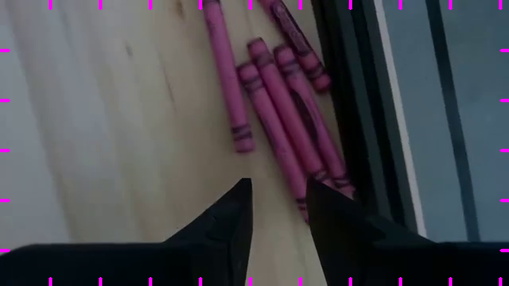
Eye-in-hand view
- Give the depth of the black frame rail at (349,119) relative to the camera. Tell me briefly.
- Somewhere near 12.5 centimetres.
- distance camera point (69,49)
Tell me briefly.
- I'd say 10.9 centimetres.
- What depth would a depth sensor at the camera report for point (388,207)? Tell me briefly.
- It's about 12.4 centimetres away.
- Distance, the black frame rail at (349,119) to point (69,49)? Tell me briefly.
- That's roughly 12.9 centimetres.
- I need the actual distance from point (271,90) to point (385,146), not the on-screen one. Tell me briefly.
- About 6.0 centimetres.
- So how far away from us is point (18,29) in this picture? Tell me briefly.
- 10.5 centimetres, roughly.
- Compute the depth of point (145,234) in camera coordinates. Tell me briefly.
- I'd say 11.7 centimetres.
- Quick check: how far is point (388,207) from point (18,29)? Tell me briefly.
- I'd say 18.0 centimetres.
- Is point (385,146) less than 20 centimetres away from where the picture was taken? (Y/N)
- Y.
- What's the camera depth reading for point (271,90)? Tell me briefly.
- Maybe 12.0 centimetres.
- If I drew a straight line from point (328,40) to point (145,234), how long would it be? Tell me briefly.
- Roughly 12.6 centimetres in a straight line.
